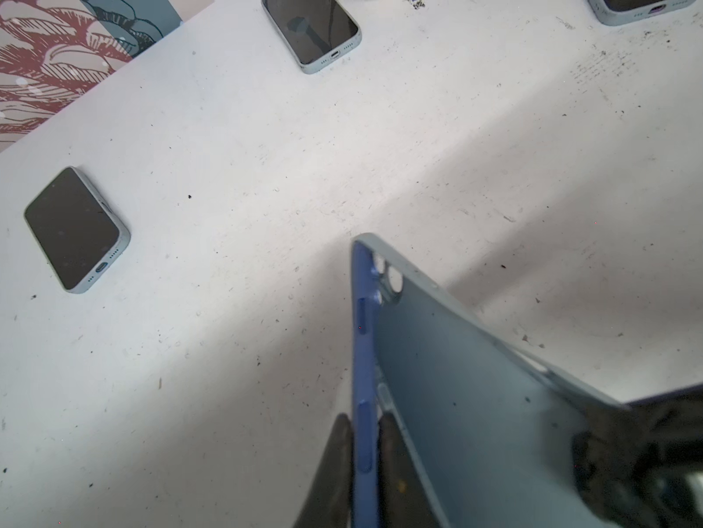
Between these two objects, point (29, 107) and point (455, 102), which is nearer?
point (455, 102)

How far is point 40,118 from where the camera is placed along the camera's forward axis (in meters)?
0.430

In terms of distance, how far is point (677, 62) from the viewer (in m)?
0.217

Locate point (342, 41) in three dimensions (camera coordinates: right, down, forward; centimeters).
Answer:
(-0.9, -22.0, 30.9)

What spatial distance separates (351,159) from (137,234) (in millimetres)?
227

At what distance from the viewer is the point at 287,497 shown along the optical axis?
19.4 centimetres

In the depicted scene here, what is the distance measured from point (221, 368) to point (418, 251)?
17.4 centimetres

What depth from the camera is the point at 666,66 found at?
0.718 ft

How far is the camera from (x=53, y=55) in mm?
394

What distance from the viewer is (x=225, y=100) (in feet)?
1.118

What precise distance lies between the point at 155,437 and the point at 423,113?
329 mm

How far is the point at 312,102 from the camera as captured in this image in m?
0.304

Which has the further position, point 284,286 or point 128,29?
point 128,29

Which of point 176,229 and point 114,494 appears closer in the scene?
point 114,494

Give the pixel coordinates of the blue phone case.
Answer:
(469, 392)

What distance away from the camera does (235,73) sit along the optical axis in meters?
0.351

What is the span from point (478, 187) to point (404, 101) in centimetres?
11.1

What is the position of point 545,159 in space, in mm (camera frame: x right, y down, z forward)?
(150, -75, 221)
